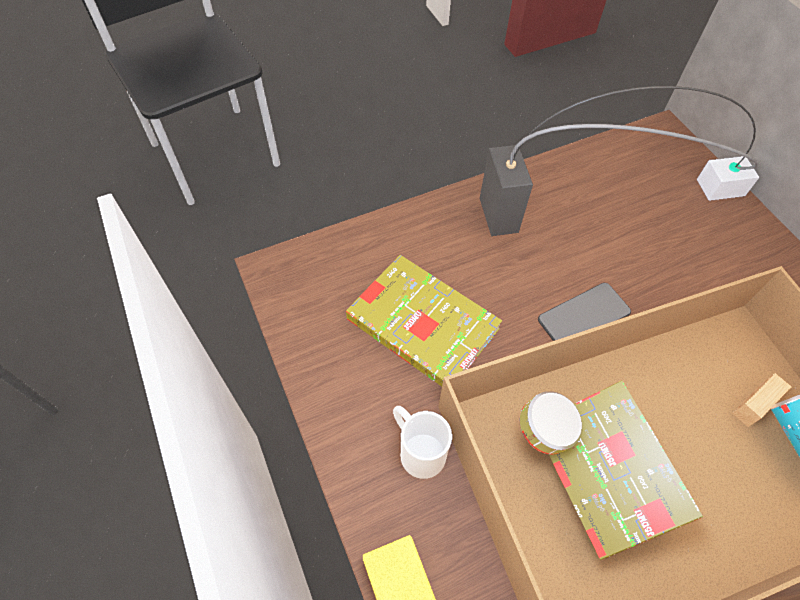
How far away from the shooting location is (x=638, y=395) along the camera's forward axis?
98.3 cm

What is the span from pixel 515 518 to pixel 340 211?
165.8cm

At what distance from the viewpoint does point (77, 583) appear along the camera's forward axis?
1.642 m

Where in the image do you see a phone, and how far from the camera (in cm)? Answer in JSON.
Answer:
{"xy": [584, 312], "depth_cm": 105.8}

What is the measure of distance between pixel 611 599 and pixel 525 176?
0.676 metres

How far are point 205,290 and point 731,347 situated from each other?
1697 millimetres

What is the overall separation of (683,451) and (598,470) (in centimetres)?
19.0

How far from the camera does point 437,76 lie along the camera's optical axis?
2765 mm

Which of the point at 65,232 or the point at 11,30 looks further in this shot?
the point at 11,30

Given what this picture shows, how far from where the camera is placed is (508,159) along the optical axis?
106.7cm

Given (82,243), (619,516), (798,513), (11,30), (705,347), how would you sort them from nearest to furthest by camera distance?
1. (619,516)
2. (798,513)
3. (705,347)
4. (82,243)
5. (11,30)

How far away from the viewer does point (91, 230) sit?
2.276 meters

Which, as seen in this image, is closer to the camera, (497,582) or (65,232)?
(497,582)

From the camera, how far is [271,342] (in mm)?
1029

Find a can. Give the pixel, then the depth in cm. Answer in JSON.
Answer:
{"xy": [551, 423], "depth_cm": 83.3}

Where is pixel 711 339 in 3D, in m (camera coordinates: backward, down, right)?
(-1.039, 0.069, 0.545)

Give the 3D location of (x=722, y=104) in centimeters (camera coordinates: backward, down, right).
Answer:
(-121.1, -39.9, 65.8)

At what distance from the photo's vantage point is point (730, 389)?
0.990 metres

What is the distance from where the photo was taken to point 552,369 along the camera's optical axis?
3.269 ft
